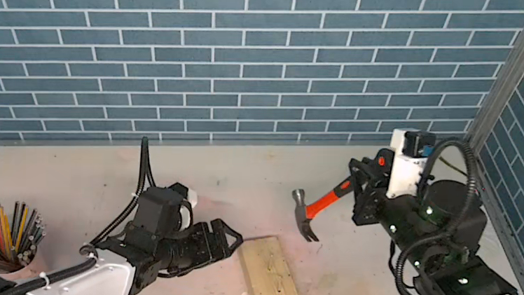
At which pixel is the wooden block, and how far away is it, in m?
(273, 291), 0.944 m
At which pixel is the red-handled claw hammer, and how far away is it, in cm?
(305, 211), 91.8 cm
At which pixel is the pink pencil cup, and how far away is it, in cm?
(1, 265), 86.5 cm
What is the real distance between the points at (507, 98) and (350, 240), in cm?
48.7
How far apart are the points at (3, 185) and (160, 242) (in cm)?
56.7
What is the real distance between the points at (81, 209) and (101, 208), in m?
0.04
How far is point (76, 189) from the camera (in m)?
1.15
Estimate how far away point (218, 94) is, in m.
1.15
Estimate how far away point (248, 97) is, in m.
1.18
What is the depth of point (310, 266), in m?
1.04
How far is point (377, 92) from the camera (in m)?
1.11
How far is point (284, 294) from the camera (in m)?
0.94
